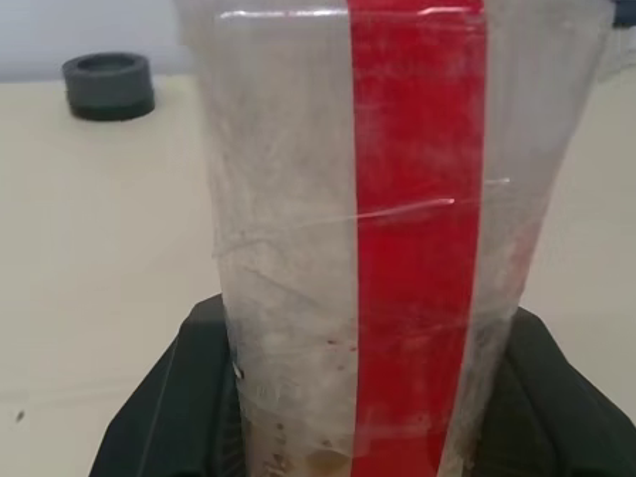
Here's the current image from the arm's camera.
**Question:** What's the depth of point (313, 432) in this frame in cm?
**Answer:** 6.7 cm from the camera.

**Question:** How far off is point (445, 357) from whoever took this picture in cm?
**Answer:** Its depth is about 6.4 cm.

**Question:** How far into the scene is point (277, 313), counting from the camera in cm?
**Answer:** Around 6.4 cm.

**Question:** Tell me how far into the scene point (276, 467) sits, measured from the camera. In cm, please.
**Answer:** 7.2 cm, roughly.

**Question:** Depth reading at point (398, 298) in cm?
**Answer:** Approximately 6.1 cm.

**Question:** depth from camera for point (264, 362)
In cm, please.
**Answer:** Estimated at 6.6 cm.

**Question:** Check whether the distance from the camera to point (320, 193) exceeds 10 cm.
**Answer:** Nope

